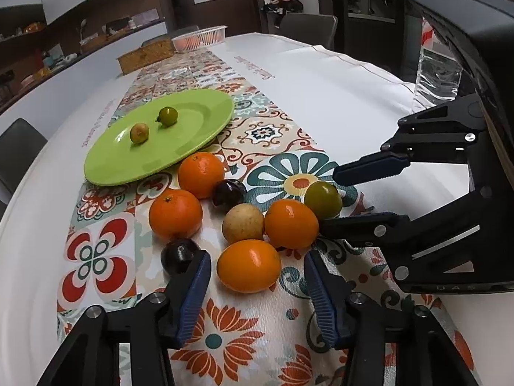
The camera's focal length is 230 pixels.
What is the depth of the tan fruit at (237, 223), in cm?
14.1
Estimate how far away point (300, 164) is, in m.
0.202
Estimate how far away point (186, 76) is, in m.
0.480
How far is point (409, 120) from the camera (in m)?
0.126
